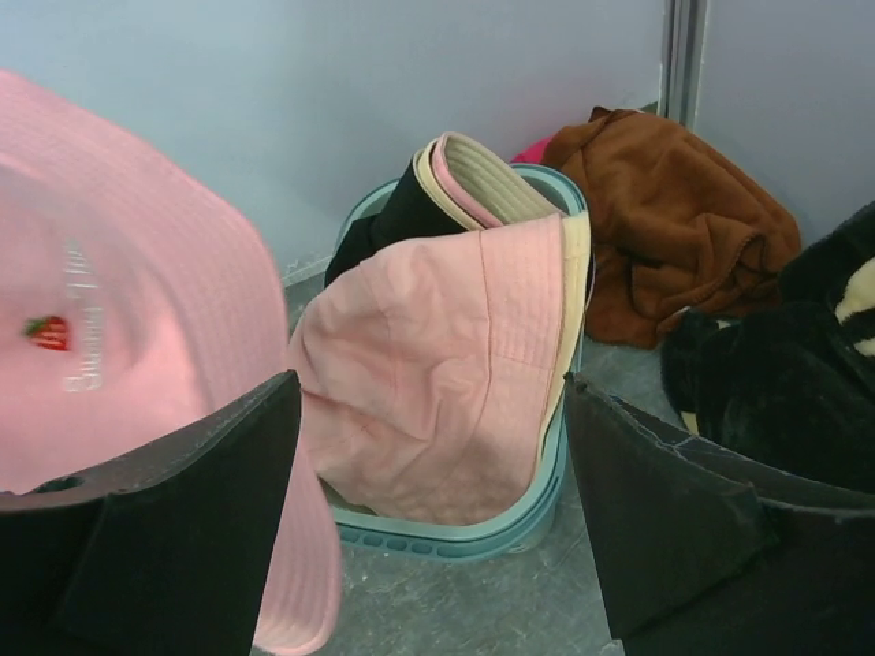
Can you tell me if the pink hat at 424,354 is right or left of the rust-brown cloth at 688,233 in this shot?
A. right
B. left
B
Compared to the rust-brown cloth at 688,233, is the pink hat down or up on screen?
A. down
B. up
A
